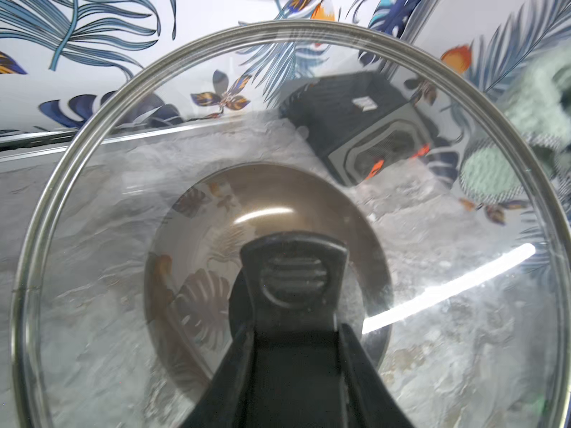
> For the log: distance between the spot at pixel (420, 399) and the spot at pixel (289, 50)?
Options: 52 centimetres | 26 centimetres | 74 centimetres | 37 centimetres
52 centimetres
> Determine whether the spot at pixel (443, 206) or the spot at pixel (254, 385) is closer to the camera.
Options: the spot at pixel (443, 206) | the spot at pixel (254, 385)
the spot at pixel (254, 385)
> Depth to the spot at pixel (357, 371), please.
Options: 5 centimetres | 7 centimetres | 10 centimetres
7 centimetres
